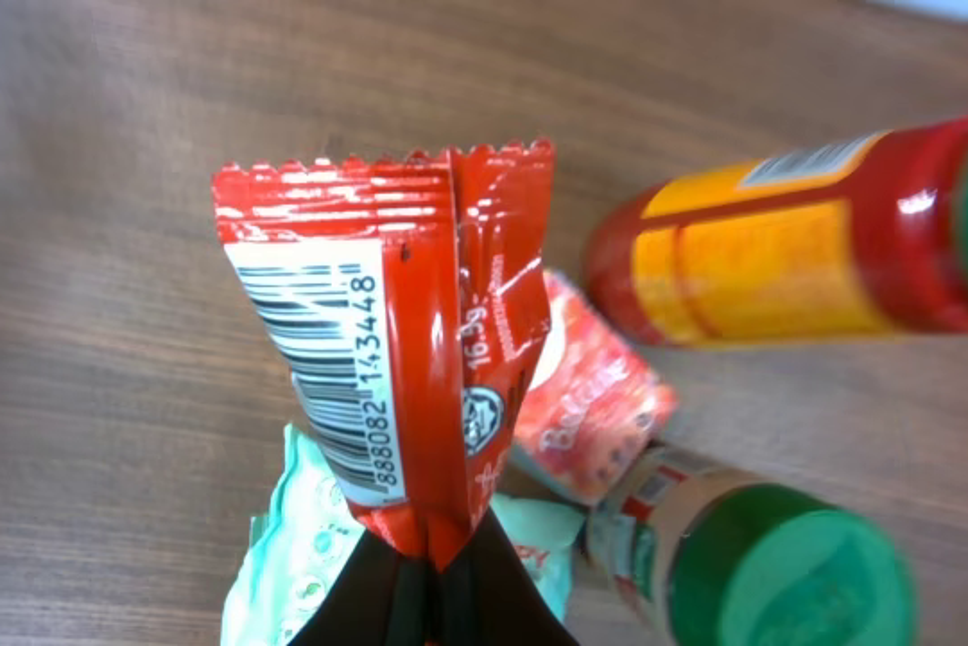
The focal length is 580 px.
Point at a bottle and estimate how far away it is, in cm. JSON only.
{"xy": [832, 241], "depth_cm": 13.4}
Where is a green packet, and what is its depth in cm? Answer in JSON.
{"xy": [305, 535], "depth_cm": 19.8}
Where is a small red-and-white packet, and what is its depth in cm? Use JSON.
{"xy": [597, 410], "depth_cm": 21.3}
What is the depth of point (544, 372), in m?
0.209
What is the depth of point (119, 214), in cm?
21.0
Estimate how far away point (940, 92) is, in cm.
27.5
